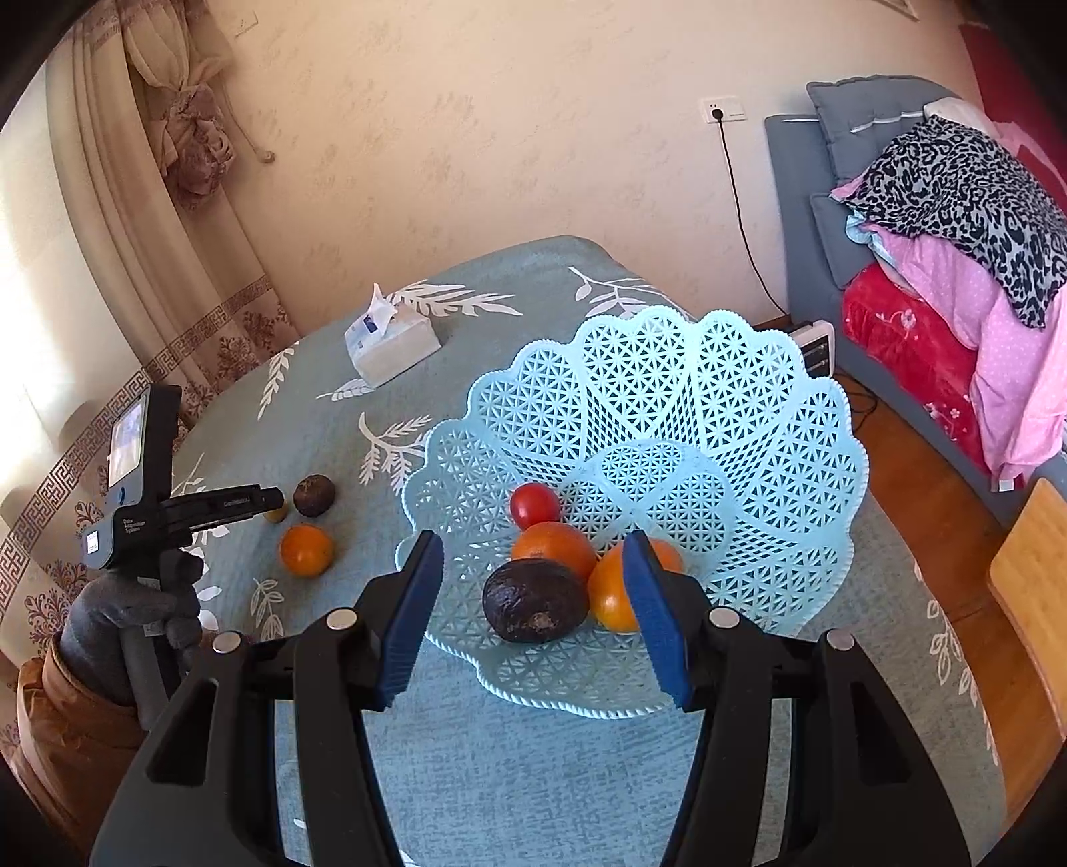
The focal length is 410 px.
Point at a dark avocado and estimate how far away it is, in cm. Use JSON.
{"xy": [535, 598], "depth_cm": 14.2}
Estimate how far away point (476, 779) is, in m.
0.128
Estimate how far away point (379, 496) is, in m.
0.293
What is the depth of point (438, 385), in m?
0.380
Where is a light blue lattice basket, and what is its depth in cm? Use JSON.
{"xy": [766, 427], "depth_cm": 18.5}
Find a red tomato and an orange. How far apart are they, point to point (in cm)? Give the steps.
Red tomato: at (535, 503), depth ≈ 21.1 cm
Orange: at (305, 549), depth ≈ 24.5 cm
Difference across the image ≈ 16.2 cm
Depth difference = 24.5 - 21.1 = 3.4 cm
Straight-line distance = sqrt(difference across the image^2 + depth difference^2) = sqrt(16.2^2 + 3.4^2) = 16.6 cm
